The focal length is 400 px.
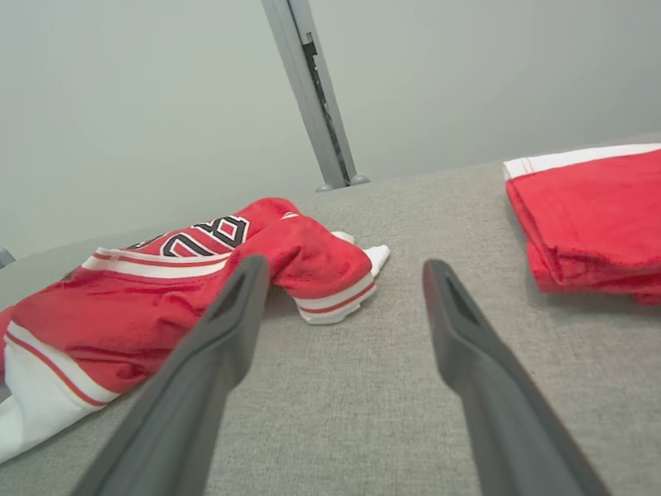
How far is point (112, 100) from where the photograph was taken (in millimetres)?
762

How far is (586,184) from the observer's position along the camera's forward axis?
0.235 m

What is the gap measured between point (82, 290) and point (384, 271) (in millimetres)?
209

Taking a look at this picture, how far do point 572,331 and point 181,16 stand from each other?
713 millimetres

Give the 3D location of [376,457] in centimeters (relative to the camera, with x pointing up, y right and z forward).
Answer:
(-9.7, 2.1, 18.1)

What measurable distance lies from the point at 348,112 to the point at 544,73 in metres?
0.317

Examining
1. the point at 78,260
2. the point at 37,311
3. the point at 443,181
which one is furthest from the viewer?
the point at 78,260

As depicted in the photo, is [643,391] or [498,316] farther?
[498,316]

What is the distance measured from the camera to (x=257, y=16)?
0.623m

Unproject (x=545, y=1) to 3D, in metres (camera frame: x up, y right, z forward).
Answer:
(0.349, 0.303, 0.536)

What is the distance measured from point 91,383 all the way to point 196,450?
230 millimetres

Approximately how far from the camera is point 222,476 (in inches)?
7.78

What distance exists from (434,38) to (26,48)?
2.412ft

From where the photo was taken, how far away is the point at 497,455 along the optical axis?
0.062 meters

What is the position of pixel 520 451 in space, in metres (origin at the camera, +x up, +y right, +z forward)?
(-0.031, 0.029, 0.059)

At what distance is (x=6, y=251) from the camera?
1108 mm

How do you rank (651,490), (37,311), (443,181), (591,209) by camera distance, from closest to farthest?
(651,490), (591,209), (37,311), (443,181)

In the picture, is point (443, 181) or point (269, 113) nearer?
point (443, 181)

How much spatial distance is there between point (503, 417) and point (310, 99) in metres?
0.690

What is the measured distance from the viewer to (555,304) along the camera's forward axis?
0.216 meters

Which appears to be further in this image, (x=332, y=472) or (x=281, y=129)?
(x=281, y=129)

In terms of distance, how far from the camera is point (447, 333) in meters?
0.083

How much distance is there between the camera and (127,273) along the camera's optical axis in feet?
0.937
